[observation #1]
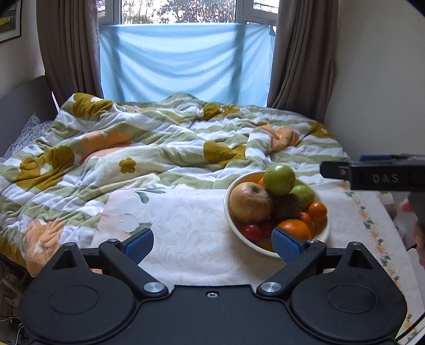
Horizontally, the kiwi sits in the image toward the right.
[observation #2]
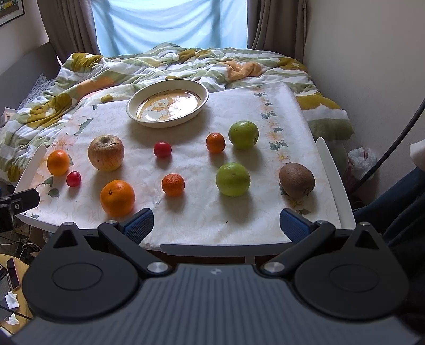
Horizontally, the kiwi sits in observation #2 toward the right.
